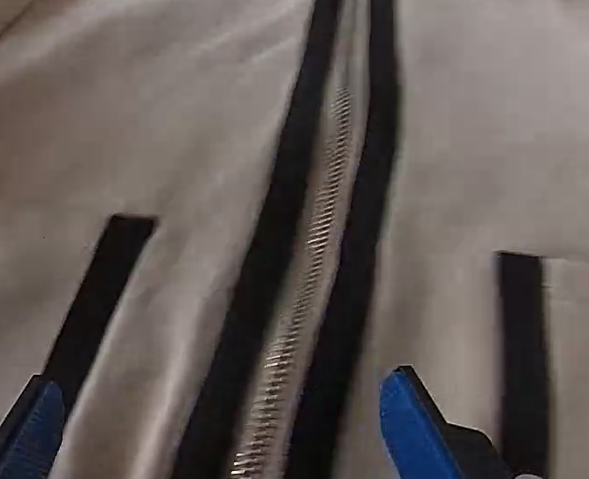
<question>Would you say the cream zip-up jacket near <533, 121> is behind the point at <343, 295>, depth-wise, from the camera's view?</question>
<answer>Yes.</answer>
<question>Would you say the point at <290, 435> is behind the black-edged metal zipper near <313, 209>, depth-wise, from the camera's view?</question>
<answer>No.</answer>
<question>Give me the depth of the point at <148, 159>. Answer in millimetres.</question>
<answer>195 millimetres from the camera.</answer>
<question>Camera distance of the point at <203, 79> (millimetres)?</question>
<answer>It's roughly 221 millimetres from the lens.</answer>
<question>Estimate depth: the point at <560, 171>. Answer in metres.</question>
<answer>The camera is 0.176 metres from the point at <560, 171>.</answer>
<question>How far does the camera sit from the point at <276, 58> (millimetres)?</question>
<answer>227 millimetres from the camera.</answer>
